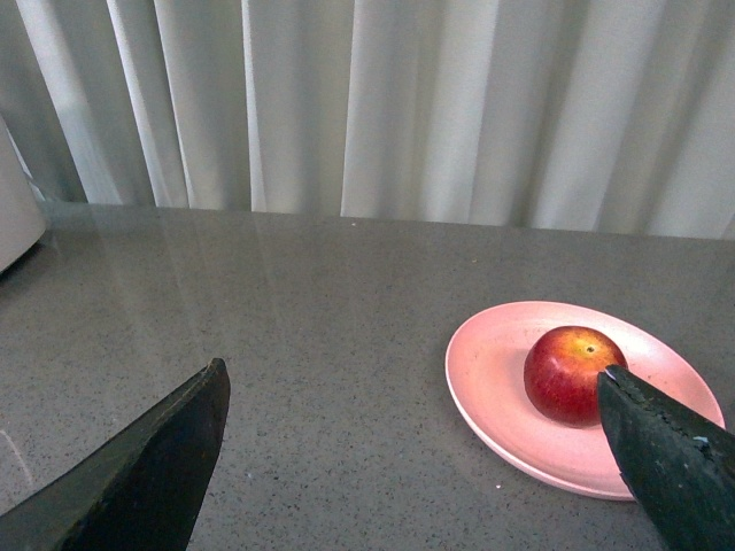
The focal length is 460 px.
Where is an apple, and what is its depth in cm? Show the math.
Pixel: (565, 361)
Opposite edges: (548, 417), (593, 329)
Size in the image = √((593 − 548)² + (417 − 329)²) = 99 px
Actual size ≈ 8.0 cm
Depth = focal length × actual size ÷ size in the image = 460 × 8.0 ÷ 99 = 37.2 cm
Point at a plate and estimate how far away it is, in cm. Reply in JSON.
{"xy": [488, 338], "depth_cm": 47.1}
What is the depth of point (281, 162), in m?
0.72
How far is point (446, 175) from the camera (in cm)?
70.1
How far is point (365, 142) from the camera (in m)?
0.68
